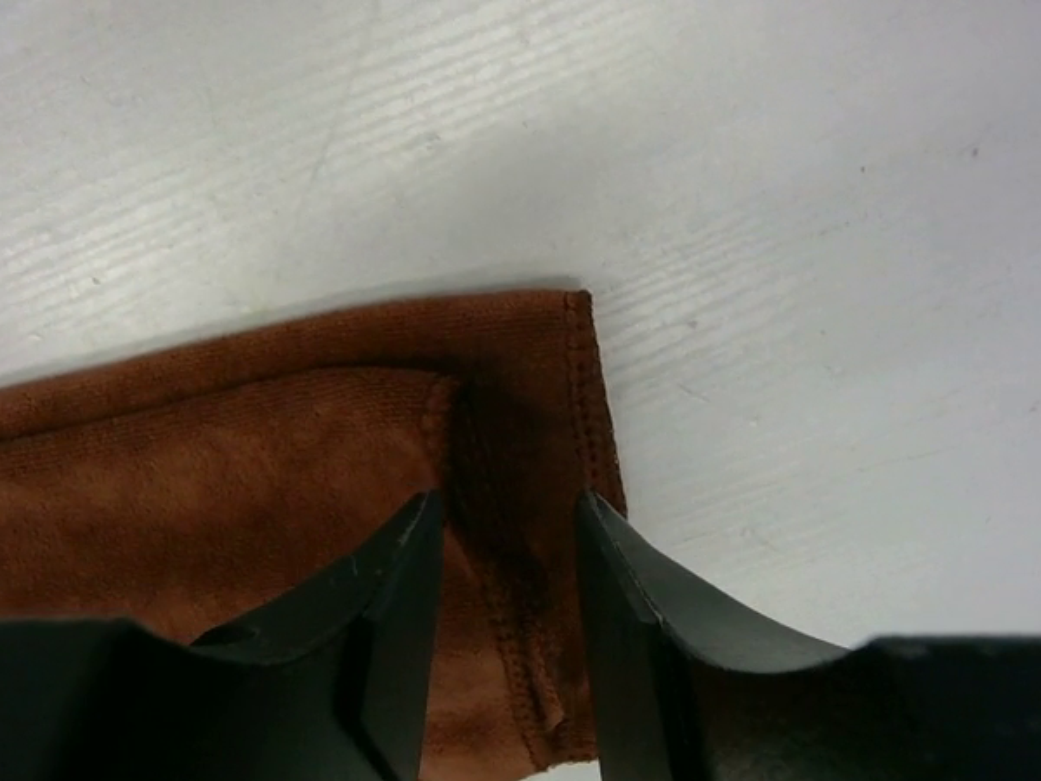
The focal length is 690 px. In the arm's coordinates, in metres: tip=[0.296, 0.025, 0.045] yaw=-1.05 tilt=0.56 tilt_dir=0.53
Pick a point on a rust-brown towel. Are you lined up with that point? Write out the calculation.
Rust-brown towel: pixel (170, 486)
Spot straight below the gripper: (508, 469)
Gap right in the image ≈ -0.086 m
Gap up in the image ≈ -0.005 m
Image right, in the arm's axes = (cos(yaw), sin(yaw)) = (cos(-1.05), sin(-1.05)) = (0.498, -0.867)
Image up, in the arm's axes = (-sin(yaw), cos(yaw)) = (0.867, 0.498)
Move = gap right × image right + gap up × image up = -0.086 × (0.498, -0.867) + (-0.005) × (0.867, 0.498) = (-0.047, 0.072) m
Goal = tip + move = (0.296, 0.025) + (-0.047, 0.072) = (0.249, 0.097) m
Length of the move = √((-0.047)² + 0.072²) = 0.086 m
Lined up (within 0.02 m)? 0.086 ≥ 0.02, so no
